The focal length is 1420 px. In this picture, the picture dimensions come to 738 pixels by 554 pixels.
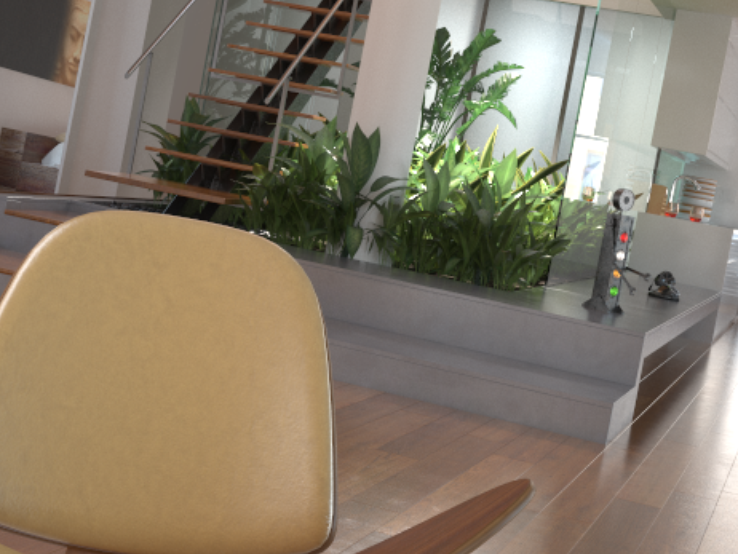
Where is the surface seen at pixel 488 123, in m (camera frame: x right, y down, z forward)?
(0.93, -1.19, 10.96)

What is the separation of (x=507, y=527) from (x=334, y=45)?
5276 millimetres

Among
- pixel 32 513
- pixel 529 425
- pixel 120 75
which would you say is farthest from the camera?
pixel 120 75

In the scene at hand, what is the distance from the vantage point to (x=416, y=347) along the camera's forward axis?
567 cm

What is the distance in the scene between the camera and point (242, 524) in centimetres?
200

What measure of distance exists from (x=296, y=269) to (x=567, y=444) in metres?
3.01

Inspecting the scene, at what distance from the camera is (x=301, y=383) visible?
208cm

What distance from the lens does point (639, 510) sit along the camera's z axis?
4183 millimetres

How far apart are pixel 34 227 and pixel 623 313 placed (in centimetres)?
272

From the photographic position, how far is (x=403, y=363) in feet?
17.7

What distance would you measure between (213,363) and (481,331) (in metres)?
3.85

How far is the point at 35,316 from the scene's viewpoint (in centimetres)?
206

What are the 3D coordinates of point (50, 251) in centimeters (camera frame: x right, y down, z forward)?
(-47, -4, 211)

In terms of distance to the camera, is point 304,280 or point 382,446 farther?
point 382,446

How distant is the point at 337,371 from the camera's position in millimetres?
5464

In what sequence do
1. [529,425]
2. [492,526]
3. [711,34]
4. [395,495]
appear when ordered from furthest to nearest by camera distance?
[711,34] > [529,425] > [395,495] > [492,526]

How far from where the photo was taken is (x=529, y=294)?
6532 mm

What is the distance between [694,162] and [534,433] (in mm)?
7597

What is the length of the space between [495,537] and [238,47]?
5.24 m

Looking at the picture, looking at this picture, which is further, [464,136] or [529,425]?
[464,136]

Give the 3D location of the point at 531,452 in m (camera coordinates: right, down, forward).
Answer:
(0.54, 0.58, 4.75)

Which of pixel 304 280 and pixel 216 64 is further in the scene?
pixel 216 64

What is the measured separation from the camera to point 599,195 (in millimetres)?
8274
